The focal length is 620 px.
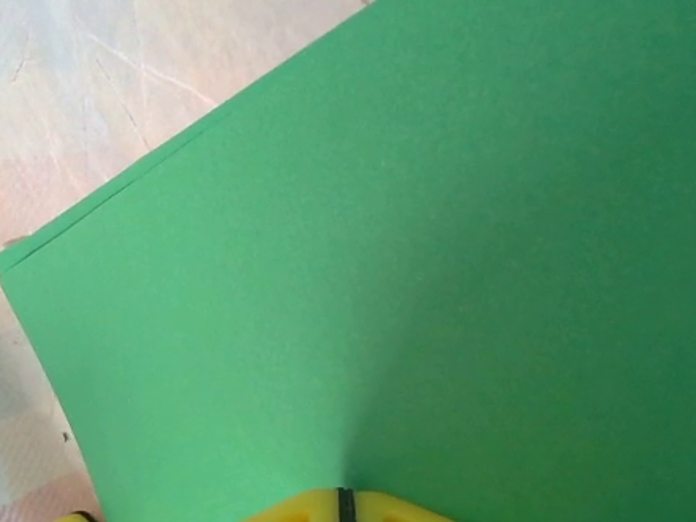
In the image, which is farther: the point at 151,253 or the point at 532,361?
the point at 151,253

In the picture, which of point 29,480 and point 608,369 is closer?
point 608,369

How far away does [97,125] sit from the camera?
0.114m

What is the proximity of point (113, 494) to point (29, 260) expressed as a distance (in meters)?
0.068

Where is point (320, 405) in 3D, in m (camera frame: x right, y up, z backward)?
(-0.004, -0.021, -0.090)

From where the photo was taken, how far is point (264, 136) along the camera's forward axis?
8.2cm

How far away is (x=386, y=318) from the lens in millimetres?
76

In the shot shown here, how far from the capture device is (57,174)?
0.438ft

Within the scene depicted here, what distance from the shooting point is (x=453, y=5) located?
0.192ft

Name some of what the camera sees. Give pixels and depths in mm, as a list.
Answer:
- sheet [476, 225]: 63 mm

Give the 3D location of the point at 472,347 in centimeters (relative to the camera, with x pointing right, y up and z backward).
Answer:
(1.4, -0.9, -6.8)

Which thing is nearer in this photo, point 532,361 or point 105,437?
point 532,361

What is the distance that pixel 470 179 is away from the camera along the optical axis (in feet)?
0.205

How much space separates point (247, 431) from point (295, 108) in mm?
58

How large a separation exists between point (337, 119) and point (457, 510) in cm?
5.0

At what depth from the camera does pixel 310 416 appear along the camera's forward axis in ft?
0.302

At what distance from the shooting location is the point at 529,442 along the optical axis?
6.6 centimetres
